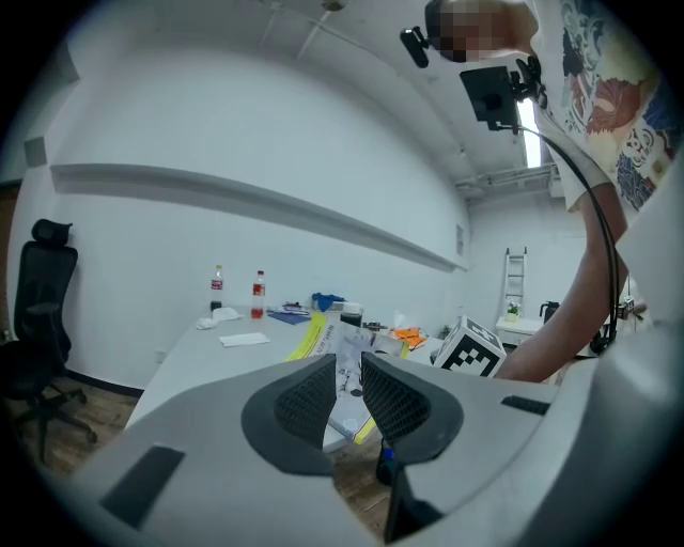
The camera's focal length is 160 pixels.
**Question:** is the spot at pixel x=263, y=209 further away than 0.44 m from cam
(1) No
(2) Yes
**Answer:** (2) Yes

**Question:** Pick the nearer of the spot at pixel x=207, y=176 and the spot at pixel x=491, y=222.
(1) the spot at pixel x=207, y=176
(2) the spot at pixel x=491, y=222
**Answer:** (1) the spot at pixel x=207, y=176

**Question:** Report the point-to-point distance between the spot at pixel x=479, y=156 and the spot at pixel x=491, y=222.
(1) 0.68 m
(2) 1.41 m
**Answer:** (2) 1.41 m

